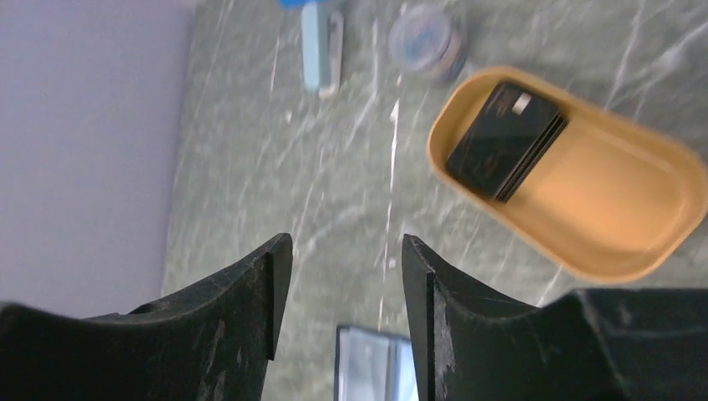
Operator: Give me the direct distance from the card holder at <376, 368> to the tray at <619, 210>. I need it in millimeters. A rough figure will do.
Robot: 261
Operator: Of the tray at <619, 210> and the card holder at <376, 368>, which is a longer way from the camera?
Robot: card holder
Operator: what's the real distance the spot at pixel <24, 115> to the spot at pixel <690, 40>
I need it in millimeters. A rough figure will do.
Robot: 799
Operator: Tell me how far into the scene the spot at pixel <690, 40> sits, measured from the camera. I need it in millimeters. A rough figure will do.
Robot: 254
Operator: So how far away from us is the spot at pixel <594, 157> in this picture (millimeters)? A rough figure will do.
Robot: 278
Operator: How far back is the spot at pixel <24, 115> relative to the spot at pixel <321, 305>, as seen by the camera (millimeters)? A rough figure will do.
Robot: 109
